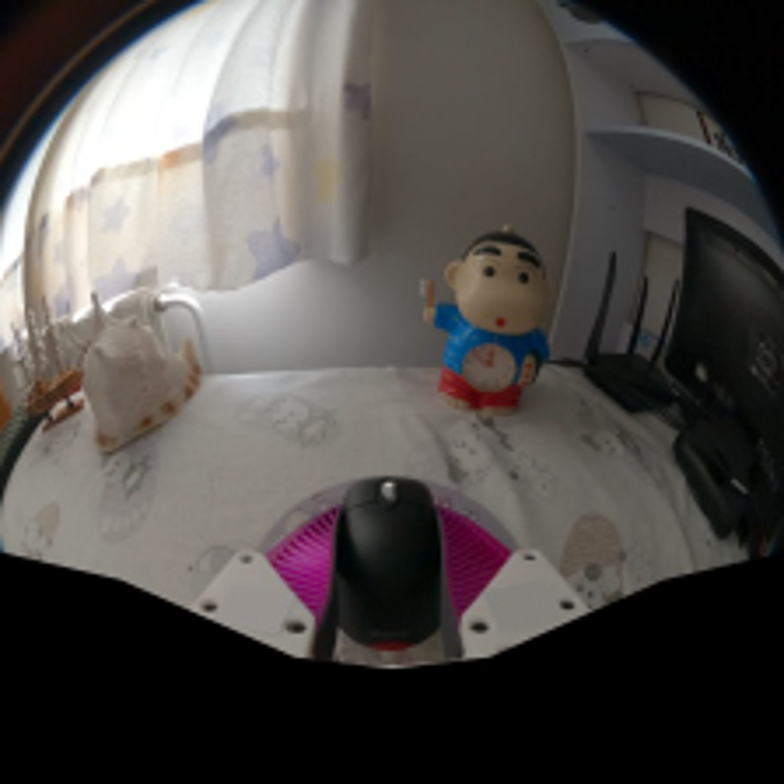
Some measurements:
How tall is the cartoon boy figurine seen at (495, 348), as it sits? approximately 8.1 inches
